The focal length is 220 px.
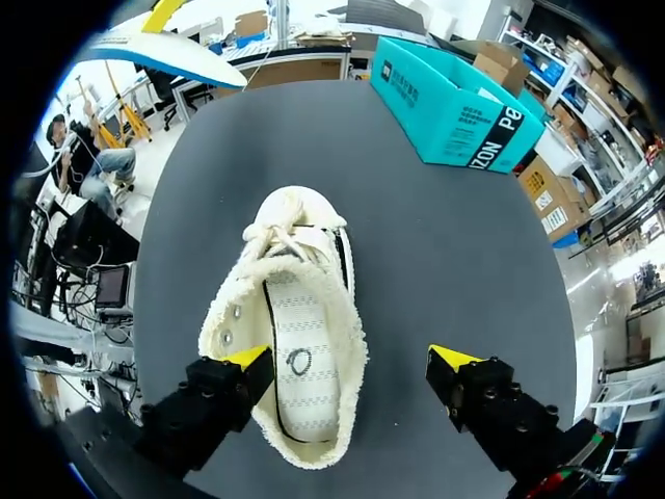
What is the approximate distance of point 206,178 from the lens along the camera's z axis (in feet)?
0.855

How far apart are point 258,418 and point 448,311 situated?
217mm

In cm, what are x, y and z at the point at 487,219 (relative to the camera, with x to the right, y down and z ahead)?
(21.9, -6.9, 28.4)

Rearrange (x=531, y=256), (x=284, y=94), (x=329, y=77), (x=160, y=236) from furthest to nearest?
(x=329, y=77) > (x=284, y=94) > (x=531, y=256) > (x=160, y=236)

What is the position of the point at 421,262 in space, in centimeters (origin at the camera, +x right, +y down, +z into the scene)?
(8.6, -0.3, 24.4)

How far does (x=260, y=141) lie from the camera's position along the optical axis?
29.5 cm

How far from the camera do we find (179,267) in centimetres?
21.0

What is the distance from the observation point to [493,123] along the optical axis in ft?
0.712

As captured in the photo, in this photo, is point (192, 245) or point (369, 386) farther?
point (192, 245)

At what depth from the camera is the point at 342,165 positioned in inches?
11.27

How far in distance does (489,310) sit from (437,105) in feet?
0.923

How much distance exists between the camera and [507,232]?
11.08 inches

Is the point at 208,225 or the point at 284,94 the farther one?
the point at 284,94

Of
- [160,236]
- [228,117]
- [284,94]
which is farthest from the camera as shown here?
[284,94]

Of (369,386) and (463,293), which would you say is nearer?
(369,386)

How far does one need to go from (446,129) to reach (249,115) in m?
0.356

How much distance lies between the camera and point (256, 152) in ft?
0.936

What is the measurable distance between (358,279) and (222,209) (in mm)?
193

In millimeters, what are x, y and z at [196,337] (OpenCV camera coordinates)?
(-162, 78, 186)

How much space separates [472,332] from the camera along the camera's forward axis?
0.219m

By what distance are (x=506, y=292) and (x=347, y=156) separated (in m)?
0.301

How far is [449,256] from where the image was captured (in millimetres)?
251

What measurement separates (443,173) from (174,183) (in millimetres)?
439
